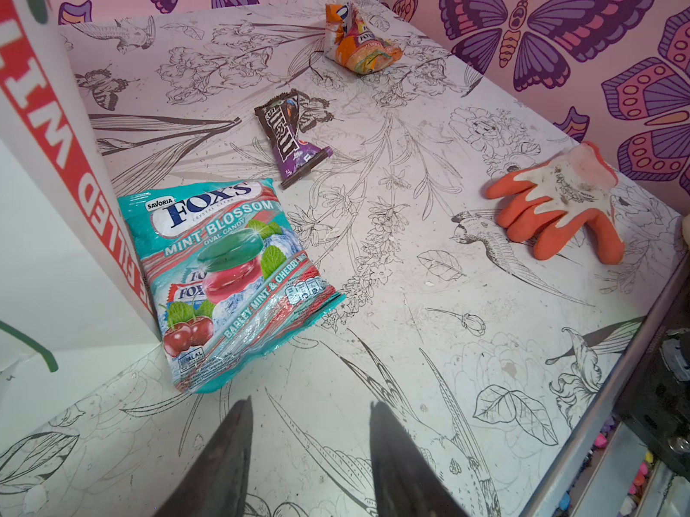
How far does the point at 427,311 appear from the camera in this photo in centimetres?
27.6

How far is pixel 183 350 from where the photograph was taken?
181 millimetres

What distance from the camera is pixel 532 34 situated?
53.4cm

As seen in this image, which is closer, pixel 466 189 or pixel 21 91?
pixel 21 91

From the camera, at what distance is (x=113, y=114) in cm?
30.2

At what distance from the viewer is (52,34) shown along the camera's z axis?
0.094 m

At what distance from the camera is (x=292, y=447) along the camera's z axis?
7.66 inches

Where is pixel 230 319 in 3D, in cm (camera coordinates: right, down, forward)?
(-7.9, 3.9, 19.1)

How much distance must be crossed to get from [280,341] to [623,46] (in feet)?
2.040

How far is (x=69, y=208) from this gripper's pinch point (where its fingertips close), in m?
0.119

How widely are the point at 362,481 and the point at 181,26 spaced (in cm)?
60.2

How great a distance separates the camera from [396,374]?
0.783 feet

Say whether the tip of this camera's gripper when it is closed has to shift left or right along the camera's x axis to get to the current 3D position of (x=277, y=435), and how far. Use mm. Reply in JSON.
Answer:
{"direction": "left", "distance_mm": 36}

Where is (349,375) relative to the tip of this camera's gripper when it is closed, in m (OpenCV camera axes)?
(0.013, 0.036, 0.132)

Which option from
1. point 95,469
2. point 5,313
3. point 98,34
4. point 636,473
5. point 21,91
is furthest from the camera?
point 98,34

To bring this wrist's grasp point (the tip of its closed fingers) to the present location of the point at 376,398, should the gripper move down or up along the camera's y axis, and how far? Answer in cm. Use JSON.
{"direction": "down", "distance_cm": 5.1}

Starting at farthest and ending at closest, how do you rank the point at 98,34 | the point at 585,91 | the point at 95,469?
the point at 585,91, the point at 98,34, the point at 95,469

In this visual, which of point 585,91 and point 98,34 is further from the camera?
point 585,91

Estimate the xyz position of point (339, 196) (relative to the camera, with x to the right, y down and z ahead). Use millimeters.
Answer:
(-9, -65, 323)

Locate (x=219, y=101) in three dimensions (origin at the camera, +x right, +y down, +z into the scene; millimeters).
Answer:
(-163, -190, 356)

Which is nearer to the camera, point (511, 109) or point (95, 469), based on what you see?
point (95, 469)

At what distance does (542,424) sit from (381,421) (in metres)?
0.225

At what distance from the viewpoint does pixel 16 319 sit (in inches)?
4.54

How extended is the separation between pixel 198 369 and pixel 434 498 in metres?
0.164

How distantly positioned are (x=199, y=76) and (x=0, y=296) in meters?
0.373

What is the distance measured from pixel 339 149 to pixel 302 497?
0.326 m

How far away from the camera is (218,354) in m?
0.183
